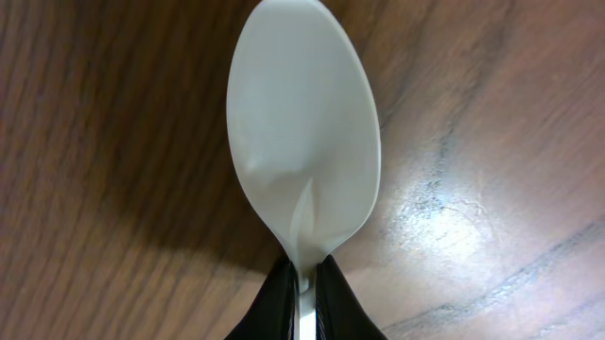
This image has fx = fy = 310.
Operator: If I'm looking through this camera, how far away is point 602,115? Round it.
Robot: around 3 inches
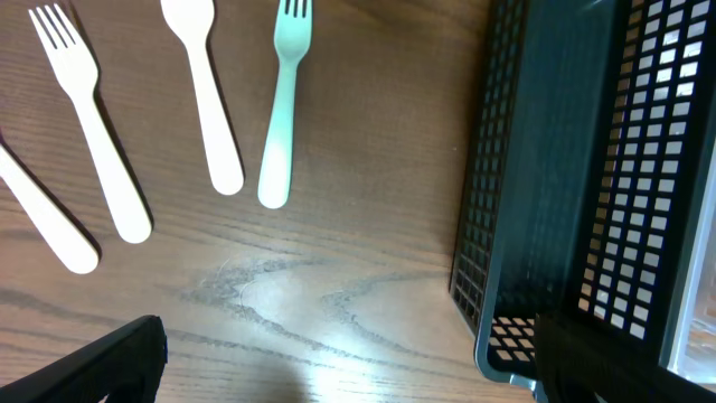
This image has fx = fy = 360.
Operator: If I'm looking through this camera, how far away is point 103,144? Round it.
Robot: around 10 inches
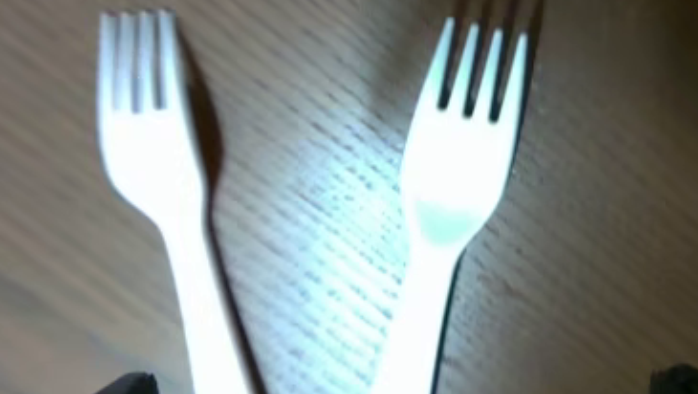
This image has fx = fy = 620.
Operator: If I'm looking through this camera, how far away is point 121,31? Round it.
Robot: around 6 inches
